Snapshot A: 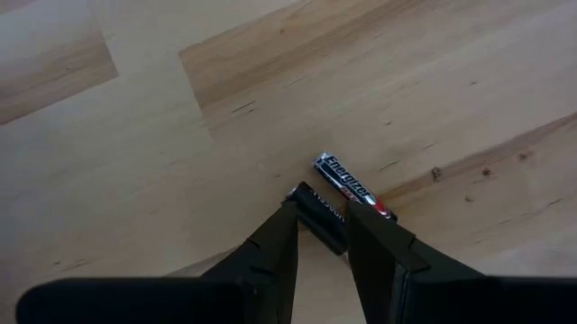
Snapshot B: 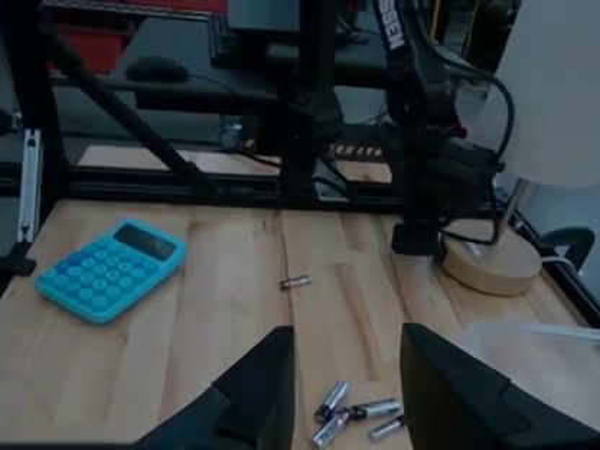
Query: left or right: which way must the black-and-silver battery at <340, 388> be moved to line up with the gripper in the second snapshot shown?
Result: left
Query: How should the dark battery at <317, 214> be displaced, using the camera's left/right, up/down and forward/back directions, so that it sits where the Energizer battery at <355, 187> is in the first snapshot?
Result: right 1.6 cm; up 1.1 cm; forward 0.0 cm
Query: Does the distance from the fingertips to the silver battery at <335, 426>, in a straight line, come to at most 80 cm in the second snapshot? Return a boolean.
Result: true
